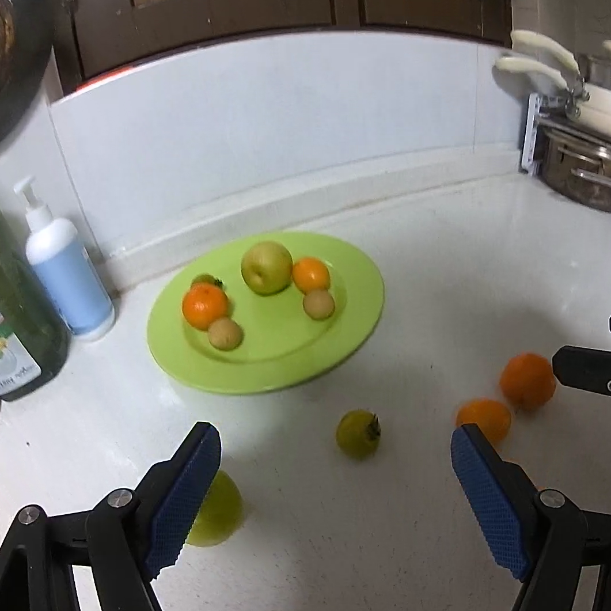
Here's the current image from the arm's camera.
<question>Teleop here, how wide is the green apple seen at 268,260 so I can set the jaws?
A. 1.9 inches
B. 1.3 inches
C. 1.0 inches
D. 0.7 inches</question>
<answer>A</answer>
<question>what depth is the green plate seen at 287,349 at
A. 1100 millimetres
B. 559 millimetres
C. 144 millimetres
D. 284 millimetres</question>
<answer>D</answer>
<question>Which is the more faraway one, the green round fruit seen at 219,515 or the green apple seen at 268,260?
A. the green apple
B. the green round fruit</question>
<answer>A</answer>
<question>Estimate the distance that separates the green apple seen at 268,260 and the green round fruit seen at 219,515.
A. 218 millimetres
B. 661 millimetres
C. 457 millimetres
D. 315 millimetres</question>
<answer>A</answer>
